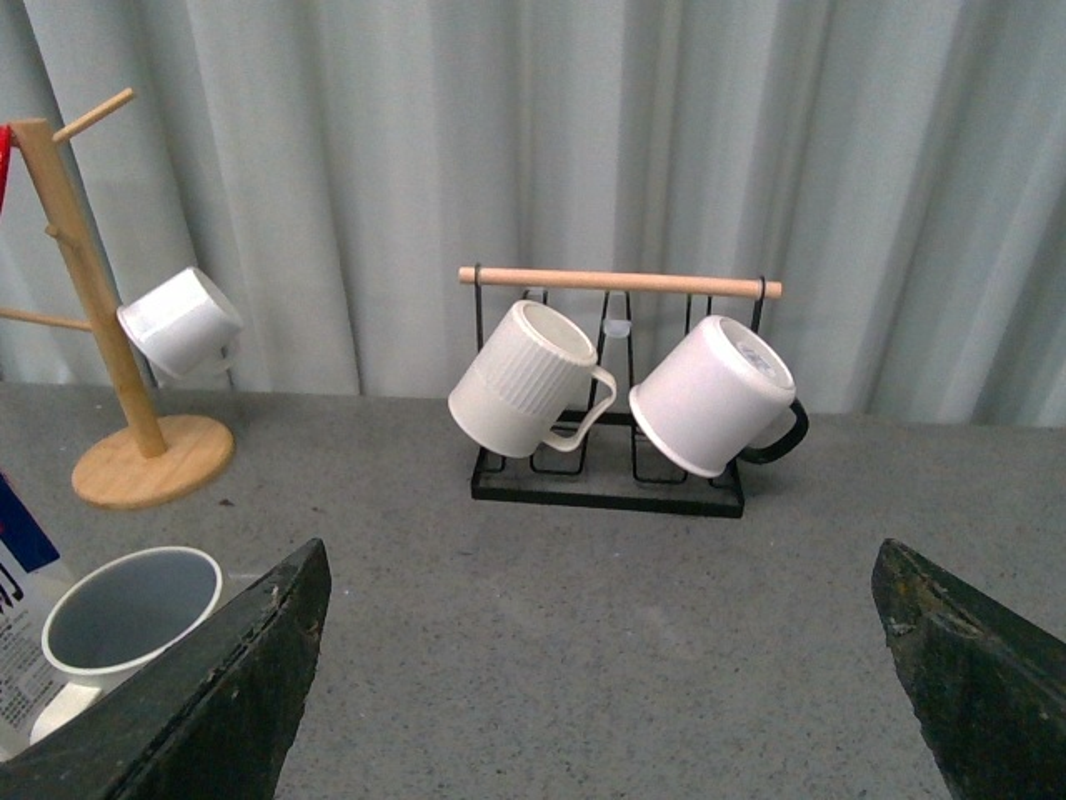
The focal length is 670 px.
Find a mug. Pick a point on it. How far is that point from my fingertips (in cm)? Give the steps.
Where the fingertips would meet: at (586, 557), depth ~ 10.0 cm
Mug: at (508, 400), depth ~ 48.7 cm
Forward = object depth - fingertip depth = 48.7 - 10.0 = 38.7 cm
Right of the fingertips ~ -2.6 cm
Down from the fingertips ~ -2.8 cm
Straight-line distance = sqrt(forward**2 + right**2 + down**2) = sqrt(38.7**2 + (-2.6)**2 + (-2.8)**2) = 38.9 cm
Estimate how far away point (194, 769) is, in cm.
6.6
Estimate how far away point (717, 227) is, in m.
0.614
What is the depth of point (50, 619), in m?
0.326
